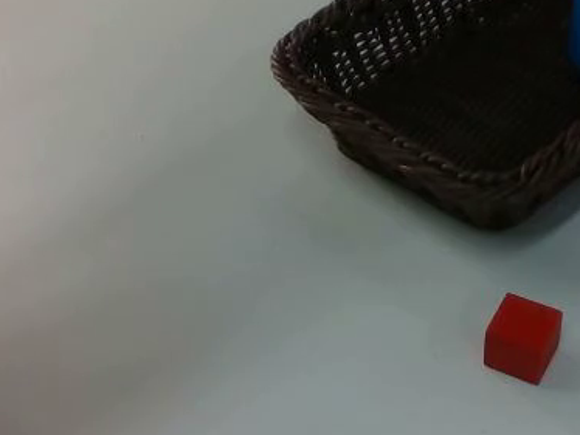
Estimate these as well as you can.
which one closer to camera, the basket at (x=388, y=147) or the surface at (x=92, y=96)? -> the basket at (x=388, y=147)
How far away from the viewer does the red cube at (x=523, y=338) sit (m)? -> 0.441 m
So how far away from us is the surface at (x=98, y=158) in this picture (m)? -> 0.623 m
What's the camera's distance to the surface at (x=211, y=324) (m)? -> 0.510 m
In three-dimensional space, how far apart are the basket at (x=388, y=147) and the surface at (x=194, y=228) (m)? -> 0.134 m
